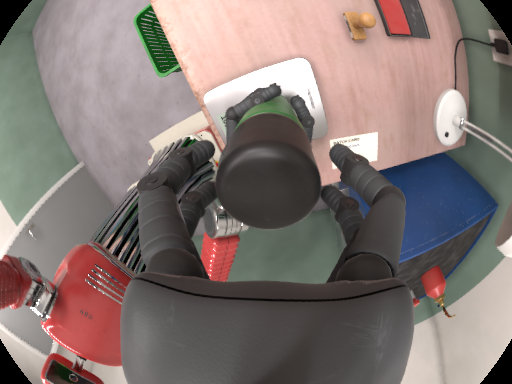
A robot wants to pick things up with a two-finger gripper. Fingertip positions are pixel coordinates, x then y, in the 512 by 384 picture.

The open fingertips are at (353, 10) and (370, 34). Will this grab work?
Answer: Yes

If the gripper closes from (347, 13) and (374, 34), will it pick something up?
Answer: Yes

